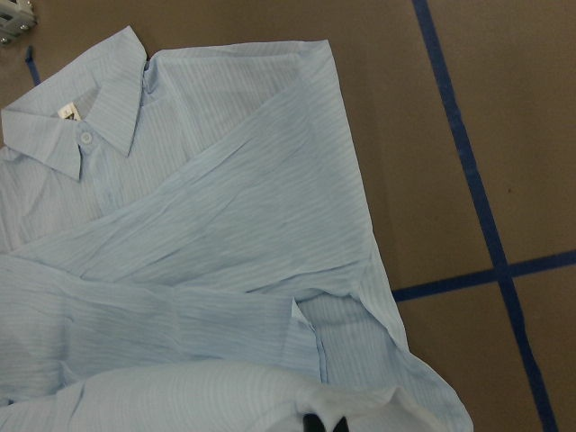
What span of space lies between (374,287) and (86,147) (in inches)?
13.00

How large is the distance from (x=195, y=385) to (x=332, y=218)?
181 mm

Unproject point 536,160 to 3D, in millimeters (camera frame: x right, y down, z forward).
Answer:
(178, -39, 298)

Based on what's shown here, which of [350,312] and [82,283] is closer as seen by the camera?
[350,312]

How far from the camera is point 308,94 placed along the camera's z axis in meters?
0.33

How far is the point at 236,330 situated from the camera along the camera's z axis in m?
0.39

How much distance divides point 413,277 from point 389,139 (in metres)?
0.11

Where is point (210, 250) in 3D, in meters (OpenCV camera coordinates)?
(-0.075, 0.034, 0.395)

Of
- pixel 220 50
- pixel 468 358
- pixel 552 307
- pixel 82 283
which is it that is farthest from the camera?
pixel 82 283

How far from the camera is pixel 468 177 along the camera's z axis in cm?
31.5

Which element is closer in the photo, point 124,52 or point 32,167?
point 124,52

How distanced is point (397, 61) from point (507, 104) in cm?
8.8

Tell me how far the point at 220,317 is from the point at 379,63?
26.3 centimetres

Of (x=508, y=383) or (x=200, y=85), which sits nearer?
(x=508, y=383)

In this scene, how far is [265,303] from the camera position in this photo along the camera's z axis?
1.228 ft

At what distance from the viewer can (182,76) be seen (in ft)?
1.31

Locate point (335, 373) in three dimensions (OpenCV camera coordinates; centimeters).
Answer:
(3.9, 13.7, 35.7)

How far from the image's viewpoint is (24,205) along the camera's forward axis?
1.575ft

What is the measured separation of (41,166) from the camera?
46.8 cm

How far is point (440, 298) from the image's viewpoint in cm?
32.5

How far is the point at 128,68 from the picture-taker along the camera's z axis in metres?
0.41

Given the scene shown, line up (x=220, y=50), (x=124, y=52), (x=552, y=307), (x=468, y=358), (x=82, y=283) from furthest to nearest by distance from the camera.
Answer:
(x=82, y=283) → (x=124, y=52) → (x=220, y=50) → (x=468, y=358) → (x=552, y=307)

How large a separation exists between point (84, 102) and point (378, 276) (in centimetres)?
35.3
